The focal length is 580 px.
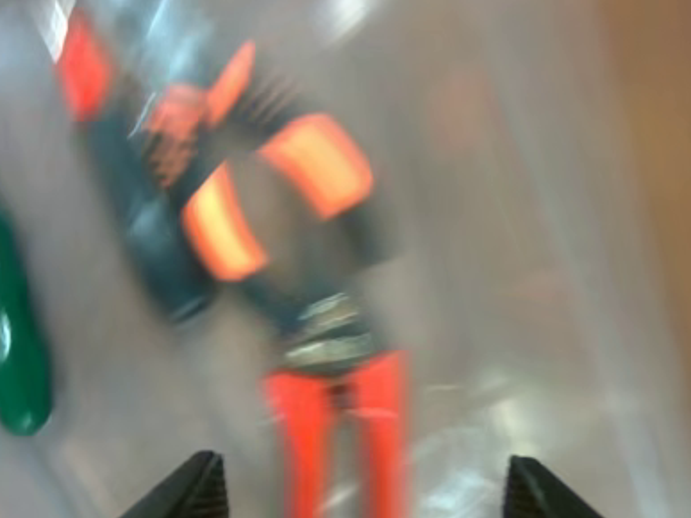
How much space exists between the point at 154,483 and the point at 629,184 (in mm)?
243

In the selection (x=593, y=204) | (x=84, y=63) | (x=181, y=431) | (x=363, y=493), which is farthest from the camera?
(x=593, y=204)

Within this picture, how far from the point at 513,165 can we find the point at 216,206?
0.127 meters

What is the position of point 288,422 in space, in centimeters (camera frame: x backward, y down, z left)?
(-22.5, 6.4, 2.2)

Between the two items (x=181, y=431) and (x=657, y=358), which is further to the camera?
(x=657, y=358)

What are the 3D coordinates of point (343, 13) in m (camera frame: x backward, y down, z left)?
(-0.221, -0.093, 0.000)

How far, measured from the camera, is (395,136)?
0.760 feet

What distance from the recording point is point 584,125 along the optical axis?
0.850ft

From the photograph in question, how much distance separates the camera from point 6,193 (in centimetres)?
19.1

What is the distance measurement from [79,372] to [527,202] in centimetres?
19.1

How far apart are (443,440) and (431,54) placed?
0.534ft

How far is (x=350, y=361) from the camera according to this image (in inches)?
9.17

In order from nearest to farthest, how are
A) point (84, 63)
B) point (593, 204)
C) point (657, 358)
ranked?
point (84, 63)
point (593, 204)
point (657, 358)

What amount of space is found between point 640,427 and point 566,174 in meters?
0.136

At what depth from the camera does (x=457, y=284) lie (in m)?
0.246

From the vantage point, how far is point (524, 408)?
10.33 inches

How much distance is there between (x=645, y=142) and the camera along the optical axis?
27.1cm

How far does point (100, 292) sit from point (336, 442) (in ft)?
0.353

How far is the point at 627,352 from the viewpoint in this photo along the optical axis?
10.97 inches

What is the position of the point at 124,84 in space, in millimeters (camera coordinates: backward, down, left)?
(-199, -59, 75)

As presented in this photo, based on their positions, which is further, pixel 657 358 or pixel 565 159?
pixel 657 358

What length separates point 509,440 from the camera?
0.261 m

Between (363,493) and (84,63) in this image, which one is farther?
(363,493)
